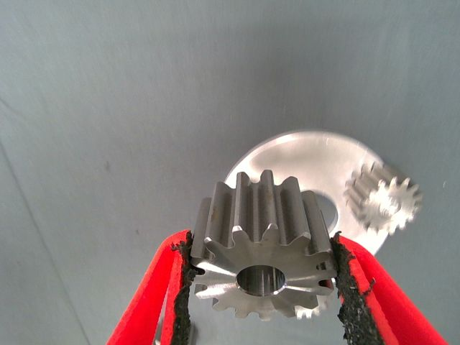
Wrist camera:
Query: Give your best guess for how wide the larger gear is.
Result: Around 42mm.
